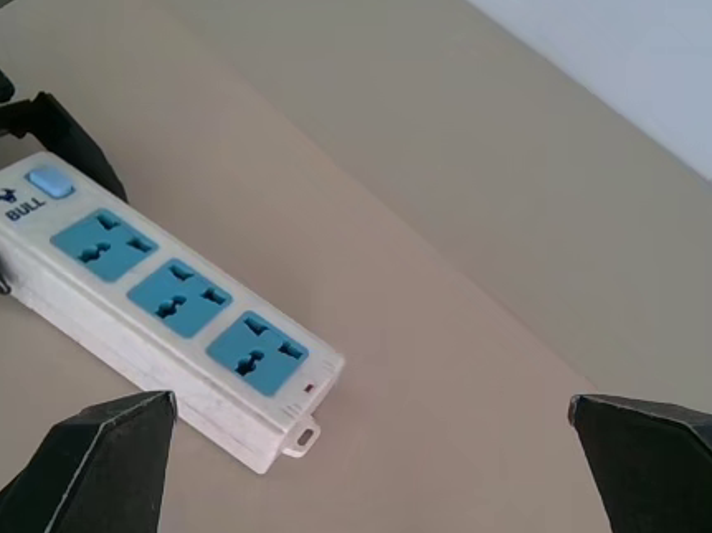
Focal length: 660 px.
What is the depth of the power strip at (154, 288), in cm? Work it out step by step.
Actual size ~ 6.3 cm
Opposite edges: (103, 359), (185, 246)
Size in pixels = sqrt((185 - 103)**2 + (359 - 246)**2) = 140 px
Distance = focal length * actual size / size in pixels = 660 * 6.3 / 140 = 29.7 cm
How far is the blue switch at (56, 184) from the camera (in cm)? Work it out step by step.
Actual size ~ 2.0 cm
Opposite edges: (35, 169), (70, 194)
Size in pixels = sqrt((70 - 35)**2 + (194 - 169)**2) = 43 px
Distance = focal length * actual size / size in pixels = 660 * 2.0 / 43 = 30.7 cm
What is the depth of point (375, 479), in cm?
30.3
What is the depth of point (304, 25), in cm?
56.7
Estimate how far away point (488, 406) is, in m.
0.36
